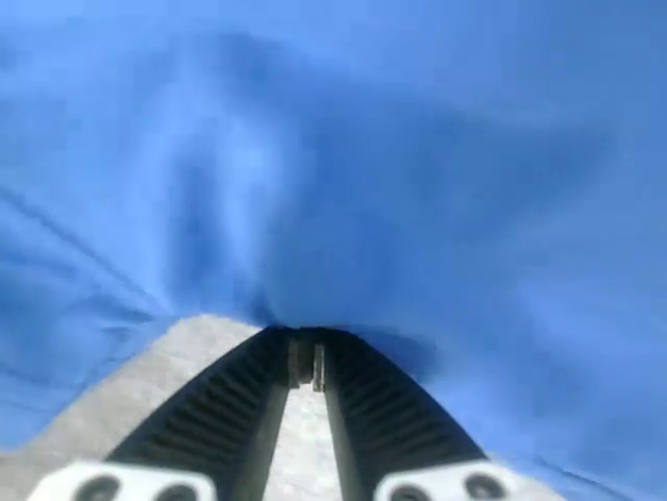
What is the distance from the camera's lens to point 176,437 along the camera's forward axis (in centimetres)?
8.3

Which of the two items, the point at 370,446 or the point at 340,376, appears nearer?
the point at 370,446

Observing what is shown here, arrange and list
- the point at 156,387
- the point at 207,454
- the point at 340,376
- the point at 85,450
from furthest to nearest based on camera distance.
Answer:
the point at 85,450, the point at 156,387, the point at 340,376, the point at 207,454

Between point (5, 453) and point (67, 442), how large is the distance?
0.031 metres

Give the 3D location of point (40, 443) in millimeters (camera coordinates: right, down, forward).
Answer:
(-111, 70, 171)

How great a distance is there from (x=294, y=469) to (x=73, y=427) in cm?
8.2

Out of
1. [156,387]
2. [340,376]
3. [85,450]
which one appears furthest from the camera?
[85,450]

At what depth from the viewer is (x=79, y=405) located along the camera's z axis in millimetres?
155

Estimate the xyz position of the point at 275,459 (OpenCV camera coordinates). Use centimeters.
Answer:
(-2.6, 8.0, 18.1)

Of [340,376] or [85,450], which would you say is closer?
[340,376]

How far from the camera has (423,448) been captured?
84mm

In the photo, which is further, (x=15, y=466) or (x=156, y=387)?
(x=15, y=466)

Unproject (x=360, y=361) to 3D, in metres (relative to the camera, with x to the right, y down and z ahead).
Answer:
(0.004, 0.026, 0.110)

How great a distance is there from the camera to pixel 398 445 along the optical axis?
0.085m

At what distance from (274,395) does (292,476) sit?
0.107m

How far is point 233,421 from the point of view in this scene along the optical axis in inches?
3.52

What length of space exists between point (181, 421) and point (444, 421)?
4.9 cm

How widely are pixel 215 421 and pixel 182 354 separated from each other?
0.051 metres

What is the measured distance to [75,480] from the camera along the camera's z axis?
69mm

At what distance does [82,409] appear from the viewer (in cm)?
15.7

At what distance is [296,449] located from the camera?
6.91 inches

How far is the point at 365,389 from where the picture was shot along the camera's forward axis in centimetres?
10.0
